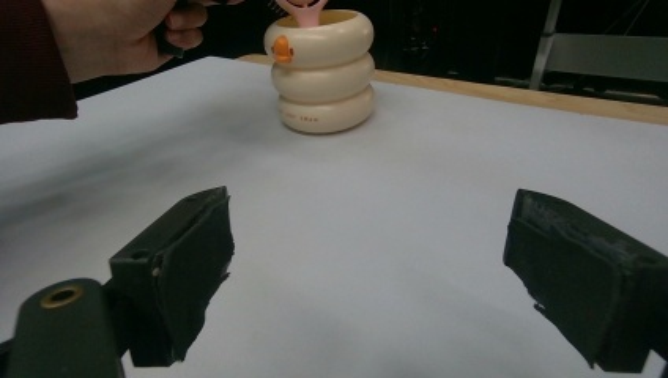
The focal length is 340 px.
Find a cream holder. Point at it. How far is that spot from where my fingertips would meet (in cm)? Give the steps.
Where the fingertips would meet: pixel (360, 208), depth ≈ 11.2 cm
Cream holder: pixel (323, 66), depth ≈ 29.9 cm
Ahead = object depth − fingertip depth = 29.9 − 11.2 = 18.7 cm
Right of the fingertips ≈ -1.7 cm
Down from the fingertips ≈ -11.3 cm
Straight-line distance = √(ahead² + right² + down²) = √(18.7² + (-1.7)² + (-11.3)²) = 21.9 cm
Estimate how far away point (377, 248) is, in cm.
21.1
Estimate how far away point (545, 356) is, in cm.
14.9
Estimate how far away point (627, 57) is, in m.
1.260
